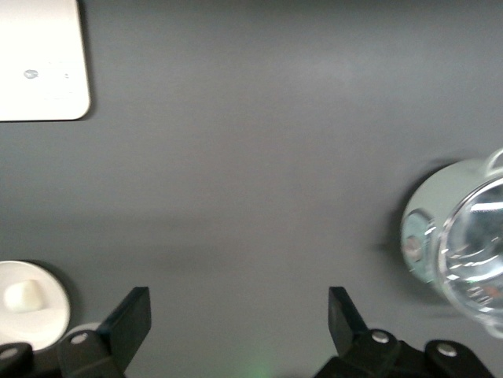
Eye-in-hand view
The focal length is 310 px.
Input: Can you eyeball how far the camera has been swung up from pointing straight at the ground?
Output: about 11°
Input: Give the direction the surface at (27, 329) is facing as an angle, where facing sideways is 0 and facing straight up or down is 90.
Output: about 78°
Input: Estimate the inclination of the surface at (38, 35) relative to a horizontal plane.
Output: about 0°
